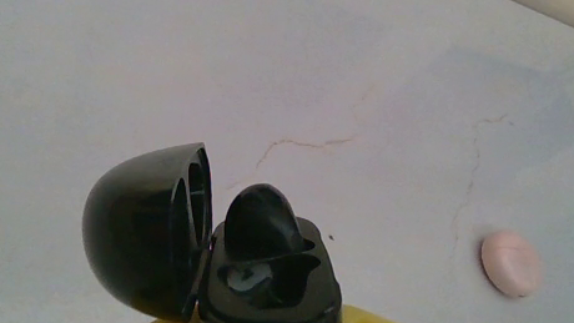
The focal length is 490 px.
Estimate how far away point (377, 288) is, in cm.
30.2
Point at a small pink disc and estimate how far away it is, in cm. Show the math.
Position in the image: (512, 266)
Edges: (511, 232), (511, 296)
Span in pixels = 296 - 232 = 64 px
True span ≈ 4.6 cm
Distance from the camera = focal length × true span / span in pixels = 490 × 4.6 / 64 = 35.2 cm
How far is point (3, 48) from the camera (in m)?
0.259
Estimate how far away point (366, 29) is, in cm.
44.6
